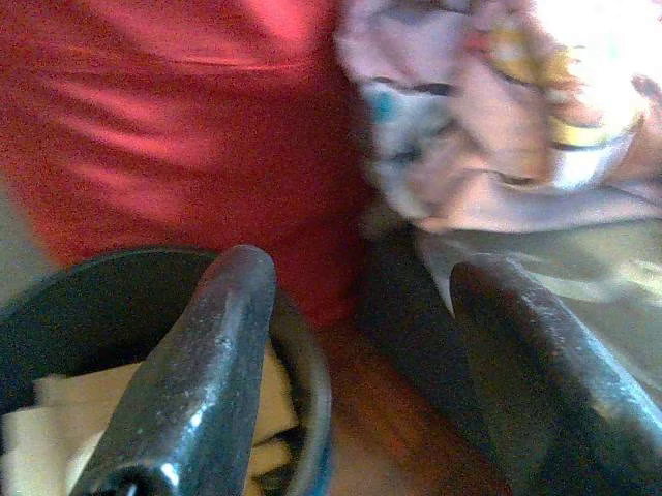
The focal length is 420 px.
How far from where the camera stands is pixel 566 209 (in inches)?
11.32

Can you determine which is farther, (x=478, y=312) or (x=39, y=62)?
(x=39, y=62)

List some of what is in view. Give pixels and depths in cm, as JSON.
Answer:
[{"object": "dark bin", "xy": [311, 383], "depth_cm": 33.1}]

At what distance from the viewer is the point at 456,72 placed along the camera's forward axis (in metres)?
0.332

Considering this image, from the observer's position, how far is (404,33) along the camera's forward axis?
0.352m

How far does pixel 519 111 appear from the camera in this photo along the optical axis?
28.4 centimetres

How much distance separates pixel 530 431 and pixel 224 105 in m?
0.318

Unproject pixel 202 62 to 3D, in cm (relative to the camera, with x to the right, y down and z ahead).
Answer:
(-8.9, -12.9, 28.9)

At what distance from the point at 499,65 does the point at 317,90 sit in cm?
15.3

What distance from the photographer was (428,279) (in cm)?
44.3

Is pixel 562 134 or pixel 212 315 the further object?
pixel 562 134

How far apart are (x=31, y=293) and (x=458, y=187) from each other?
1.184ft

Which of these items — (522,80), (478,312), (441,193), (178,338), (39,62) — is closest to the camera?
(178,338)

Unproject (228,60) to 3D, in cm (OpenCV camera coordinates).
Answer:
(-7.4, -13.5, 30.0)

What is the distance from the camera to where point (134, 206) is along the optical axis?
1.144 ft

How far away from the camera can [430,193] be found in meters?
0.352

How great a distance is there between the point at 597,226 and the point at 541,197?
0.055m

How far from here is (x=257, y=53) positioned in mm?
309
